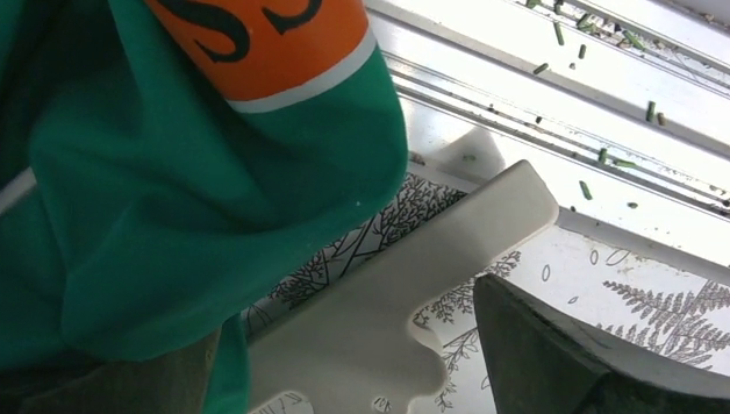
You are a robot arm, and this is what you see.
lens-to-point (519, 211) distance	0.140 meters
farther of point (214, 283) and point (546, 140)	Point (546, 140)
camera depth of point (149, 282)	0.087 meters
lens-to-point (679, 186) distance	0.159 meters
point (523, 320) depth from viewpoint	0.108 meters
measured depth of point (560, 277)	0.159 meters
